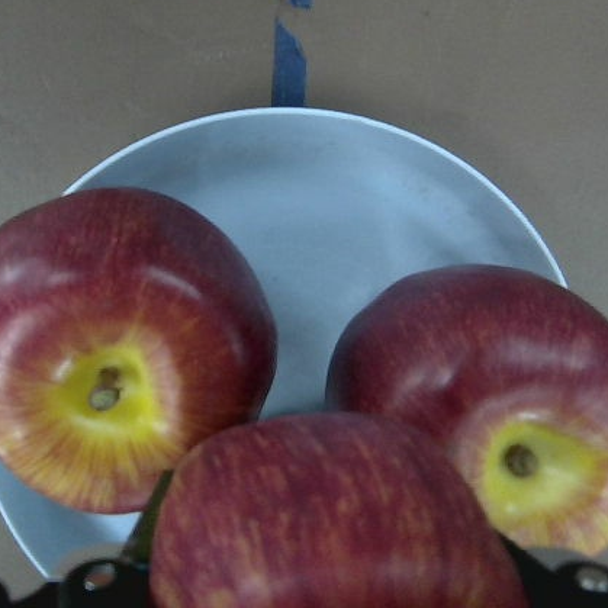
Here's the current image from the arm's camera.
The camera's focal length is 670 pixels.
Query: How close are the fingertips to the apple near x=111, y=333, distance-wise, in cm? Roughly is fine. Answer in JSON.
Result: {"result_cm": 6}
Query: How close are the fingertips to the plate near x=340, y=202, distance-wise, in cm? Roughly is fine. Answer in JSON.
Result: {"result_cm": 9}
